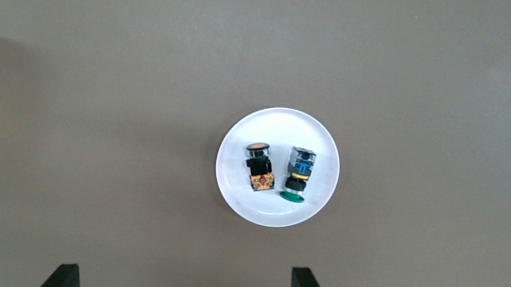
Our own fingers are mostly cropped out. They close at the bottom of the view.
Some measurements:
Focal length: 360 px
gripper lateral delta to the white plate at <280, 128> ... right by 11.7 cm
Up/down to aim the gripper at the white plate at <280, 128> (camera frame) ... up
the white plate at <280, 128> depth along approach from the fingertips ... 39.6 cm
